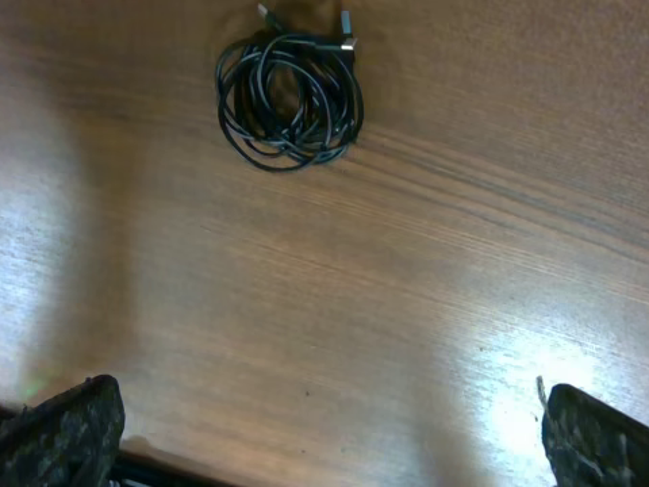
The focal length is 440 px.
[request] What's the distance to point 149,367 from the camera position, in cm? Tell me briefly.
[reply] Seen from the camera, point 149,367 lies at a depth of 38.3 cm.
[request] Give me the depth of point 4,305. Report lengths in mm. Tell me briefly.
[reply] Measured from the camera, point 4,305 is 385 mm away.
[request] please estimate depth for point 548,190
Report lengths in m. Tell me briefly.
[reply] The camera is separated from point 548,190 by 0.281 m.
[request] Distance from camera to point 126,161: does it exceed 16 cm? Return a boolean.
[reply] true
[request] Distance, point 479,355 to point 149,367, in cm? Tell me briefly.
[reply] The vector from point 479,355 to point 149,367 has a length of 27.5 cm.
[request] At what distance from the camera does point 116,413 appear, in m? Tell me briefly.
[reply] Relative to the camera, point 116,413 sits at a depth of 0.095 m.
